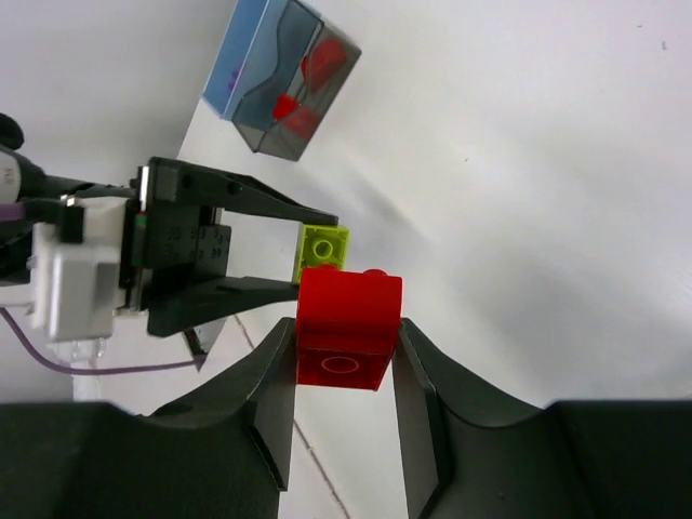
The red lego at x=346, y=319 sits 5in from the camera.
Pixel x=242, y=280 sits 12in from the camera.
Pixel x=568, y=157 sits 13in from the camera.
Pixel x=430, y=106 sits 16in from the camera.
